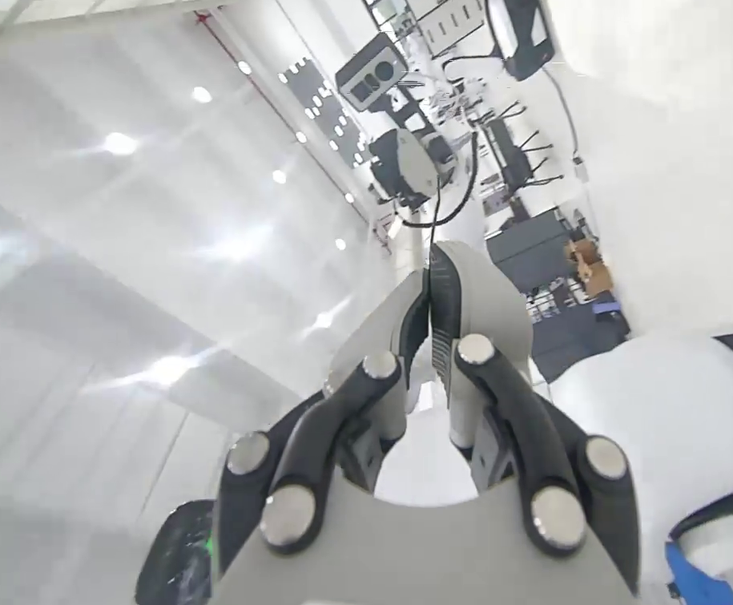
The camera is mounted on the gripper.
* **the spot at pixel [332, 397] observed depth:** 0.09 metres
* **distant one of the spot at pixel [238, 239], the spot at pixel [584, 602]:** The spot at pixel [238, 239]
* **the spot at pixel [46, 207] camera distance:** 4.29 metres
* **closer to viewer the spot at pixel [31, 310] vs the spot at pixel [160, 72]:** The spot at pixel [31, 310]
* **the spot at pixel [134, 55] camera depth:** 5.61 metres
